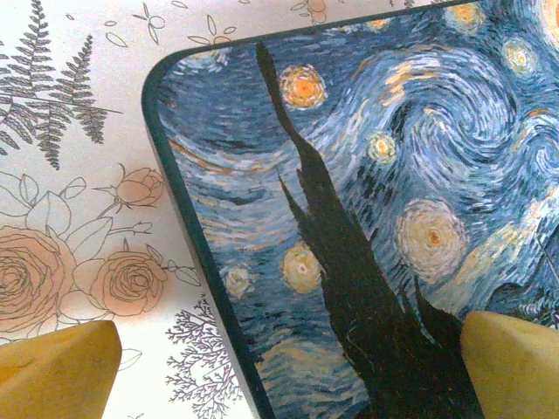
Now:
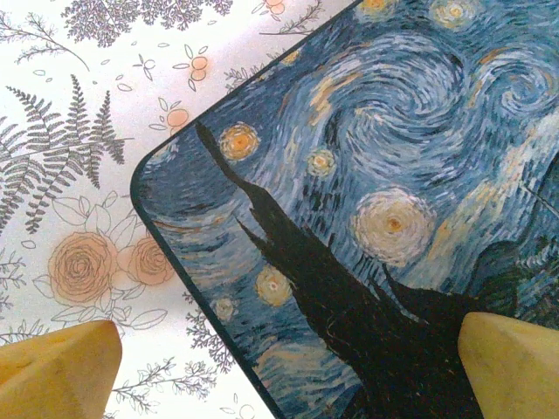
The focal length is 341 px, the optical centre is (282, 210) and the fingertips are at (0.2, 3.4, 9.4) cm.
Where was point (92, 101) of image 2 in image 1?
[63, 40]
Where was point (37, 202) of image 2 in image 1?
out of view
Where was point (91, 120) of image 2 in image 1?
[57, 68]
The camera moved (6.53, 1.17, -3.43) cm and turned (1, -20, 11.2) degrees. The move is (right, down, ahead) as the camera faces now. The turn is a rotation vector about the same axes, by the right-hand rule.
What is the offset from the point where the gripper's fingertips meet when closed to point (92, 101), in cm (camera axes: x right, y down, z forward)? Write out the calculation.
Same point in image 1: (63, 40)
Lens distortion: small
Without the rotation = (63, 40) rotated by (-1, 20, -11.2) degrees = (183, 100)
Shift in x = 183 - 92 = 91 px
Pixels from centre = 183 - 282 = -99 px
Depth = (focal length × move right - pixels from centre × move ahead) / shift = (341 × 6.53 - (-99) × (-3.43)) / 91 = (2226.73 - 339.57) / 91 = 1887.16 / 91 = 20.7 cm
Right of the camera = (x - centre x) × depth / focal length = (92 - 282) × 20.7 / 341 = -11.5 cm
Down from the camera = (y - centre y) × depth / focal length = (101 - 210) × 20.7 / 341 = -6.6 cm
From the fingertips = (right, down, depth) - fingertips = (-11.5, -6.6, 20.7) - (0.2, 3.4, 9.4) = (-11.7, -10.0, 11.3) cm
Is that point where the fingertips would close? no
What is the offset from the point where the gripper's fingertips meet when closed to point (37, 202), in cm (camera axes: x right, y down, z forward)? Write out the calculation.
Same point in image 1: out of view, so can't triangulate
Estimated depth ≈ 19.7 cm
Right of the camera ≈ -14.4 cm
Down from the camera ≈ -0.4 cm
From the fingertips = (right, down, depth) - fingertips = (-14.4, -0.4, 19.7) - (0.2, 3.4, 9.4) = (-14.6, -3.8, 10.3) cm
Is that point where the fingertips would close? no
